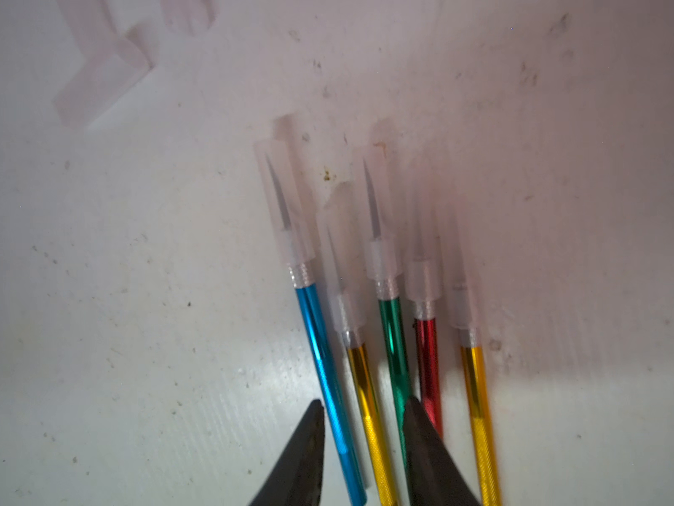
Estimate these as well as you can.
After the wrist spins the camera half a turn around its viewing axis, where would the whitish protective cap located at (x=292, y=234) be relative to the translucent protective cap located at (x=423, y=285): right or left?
right
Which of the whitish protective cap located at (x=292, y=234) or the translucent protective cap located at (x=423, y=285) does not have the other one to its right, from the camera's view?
the translucent protective cap
